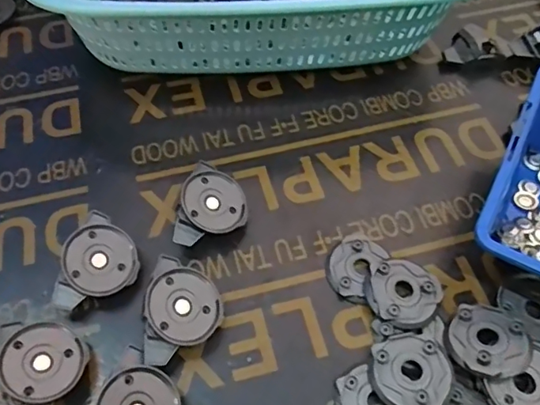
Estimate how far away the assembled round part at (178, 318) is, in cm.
28.8
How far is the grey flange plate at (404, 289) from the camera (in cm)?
30.2
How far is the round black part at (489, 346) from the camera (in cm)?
27.6
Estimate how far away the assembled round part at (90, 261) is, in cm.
30.6
